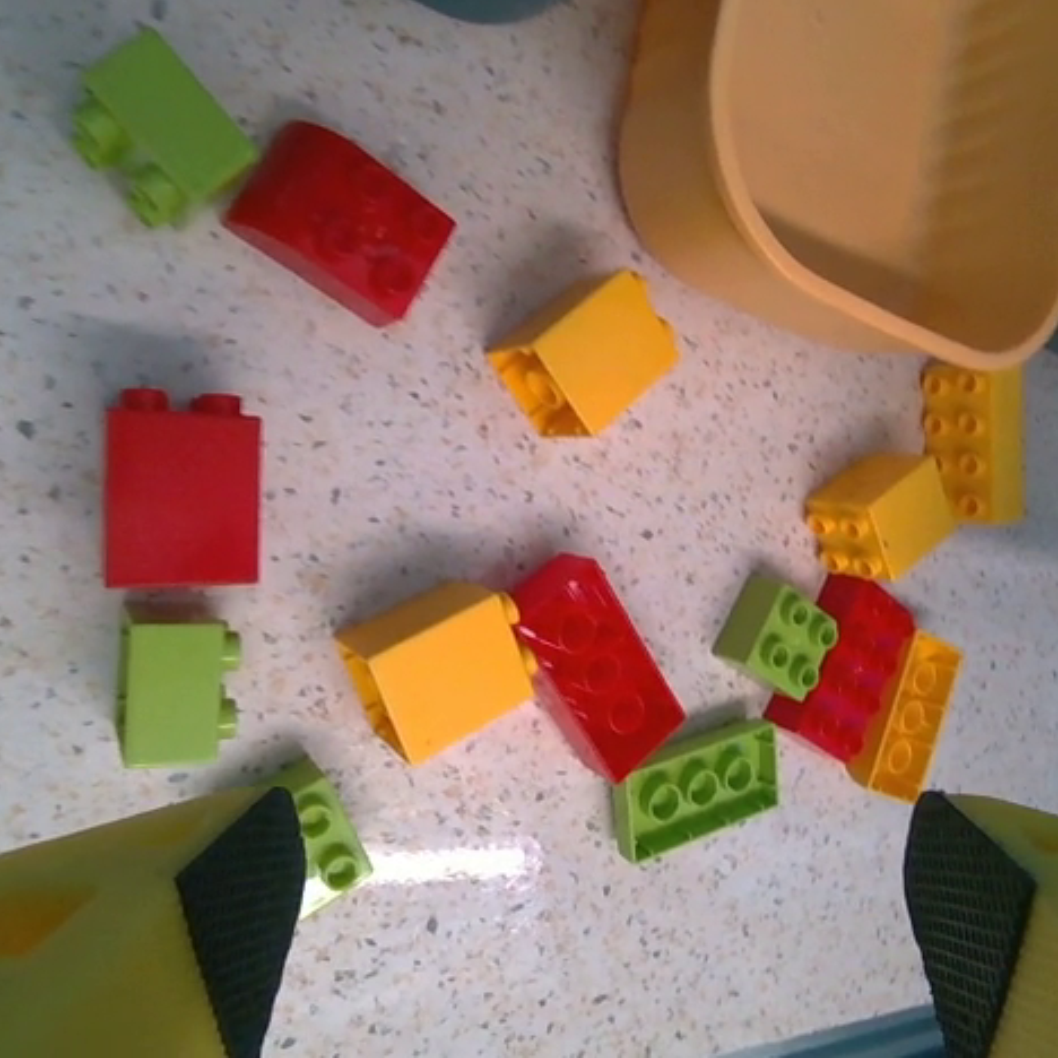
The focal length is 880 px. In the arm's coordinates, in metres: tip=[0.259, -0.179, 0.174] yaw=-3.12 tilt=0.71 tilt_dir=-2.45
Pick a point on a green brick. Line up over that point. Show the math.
Green brick: at (697, 790)
Going straight down, the gripper lands at: (260, 613)
Gap right in the picture ≈ 0.141 m
Gap up in the picture ≈ -0.074 m
Picture right, in the arm's axes = (cos(yaw), sin(yaw)) = (cos(-3.12), sin(-3.12)) = (-1.000, -0.022)
Picture up, in the arm's axes = (-sin(yaw), cos(yaw)) = (0.022, -1.000)
Move = gap right × picture right + gap up × picture up = 0.141 × (-1.000, -0.022) + (-0.074) × (0.022, -1.000) = (-0.143, 0.071) m
New position = tip + move = (0.259, -0.179) + (-0.143, 0.071) = (0.116, -0.108) m
Distance to move = √((-0.143)² + 0.071²) = 0.160 m
Lined up before the move (within 0.02 m)? 0.160 ≥ 0.02, so no
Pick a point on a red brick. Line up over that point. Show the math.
Red brick: at (597, 665)
Going straight down, the gripper lands at: (260, 613)
Gap right in the picture ≈ 0.091 m
Gap up in the picture ≈ -0.021 m
Picture right, in the arm's axes = (cos(yaw), sin(yaw)) = (cos(-3.12), sin(-3.12)) = (-1.000, -0.022)
Picture up, in the arm's axes = (-sin(yaw), cos(yaw)) = (0.022, -1.000)
Move = gap right × picture right + gap up × picture up = 0.091 × (-1.000, -0.022) + (-0.021) × (0.022, -1.000) = (-0.091, 0.019) m
New position = tip + move = (0.259, -0.179) + (-0.091, 0.019) = (0.168, -0.160) m
Distance to move = √((-0.091)² + 0.019²) = 0.093 m
Lined up before the move (within 0.02 m)? 0.093 ≥ 0.02, so no
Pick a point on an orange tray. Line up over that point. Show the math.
Orange tray: at (885, 132)
Going straight down, the gripper lands at: (260, 613)
Gap right in the picture ≈ 0.229 m
Gap up in the picture ≈ 0.165 m
Picture right, in the arm's axes = (cos(yaw), sin(yaw)) = (cos(-3.12), sin(-3.12)) = (-1.000, -0.022)
Picture up, in the arm's axes = (-sin(yaw), cos(yaw)) = (0.022, -1.000)
Move = gap right × picture right + gap up × picture up = 0.229 × (-1.000, -0.022) + 0.165 × (0.022, -1.000) = (-0.225, -0.170) m
New position = tip + move = (0.259, -0.179) + (-0.225, -0.170) = (0.034, -0.349) m
Distance to move = √((-0.225)² + (-0.170)²) = 0.282 m
Lined up before the move (within 0.02 m)? 0.282 ≥ 0.02, so no
